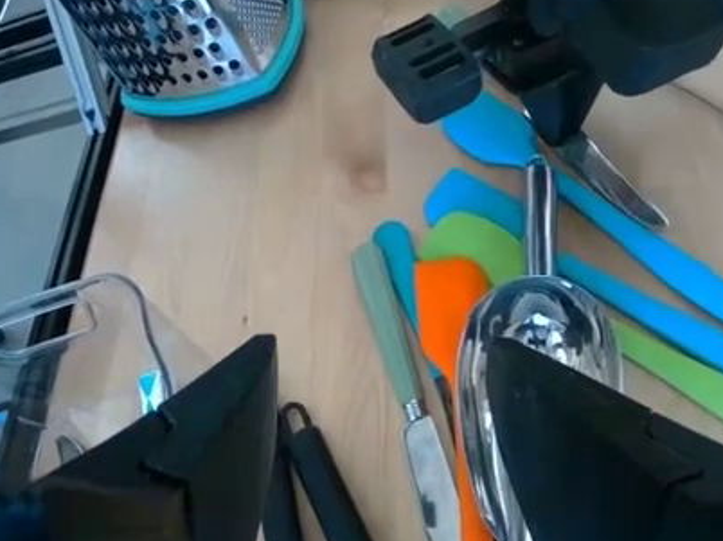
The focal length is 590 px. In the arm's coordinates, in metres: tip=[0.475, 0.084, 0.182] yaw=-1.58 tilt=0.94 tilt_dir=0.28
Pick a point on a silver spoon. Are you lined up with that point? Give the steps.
Silver spoon: at (538, 311)
Where the gripper would land if it went straight down: (498, 493)
Gap right in the image ≈ 0.028 m
Gap up in the image ≈ 0.075 m
Image right, in the arm's axes = (cos(yaw), sin(yaw)) = (cos(-1.58), sin(-1.58)) = (-0.009, -1.000)
Image up, in the arm's axes = (-sin(yaw), cos(yaw)) = (1.000, -0.009)
Move = gap right × image right + gap up × image up = 0.028 × (-0.009, -1.000) + 0.075 × (1.000, -0.009) = (0.075, -0.029) m
Goal = tip + move = (0.475, 0.084) + (0.075, -0.029) = (0.550, 0.055) m
Length of the move = √(0.075² + (-0.029)²) = 0.080 m
Lined up (within 0.02 m)? 0.080 ≥ 0.02, so no
